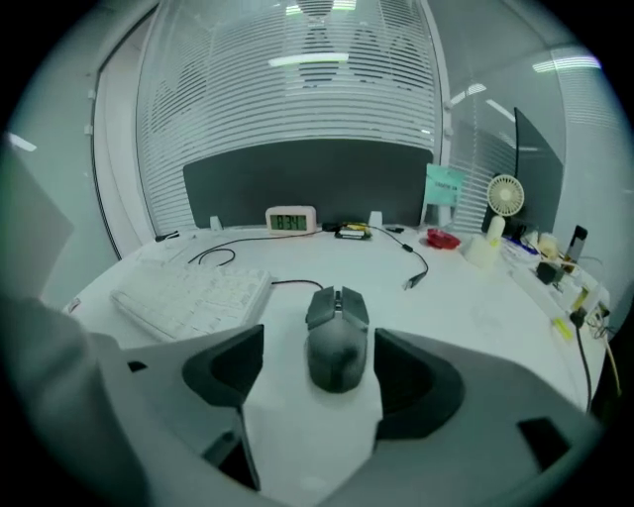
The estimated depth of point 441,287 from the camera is 20.5 cm.
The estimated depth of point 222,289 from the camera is 18.0 cm.
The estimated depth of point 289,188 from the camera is 40.6 cm.
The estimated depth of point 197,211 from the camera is 44.8 cm.
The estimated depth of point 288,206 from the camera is 41.7 cm.
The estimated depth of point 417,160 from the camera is 34.0 cm.
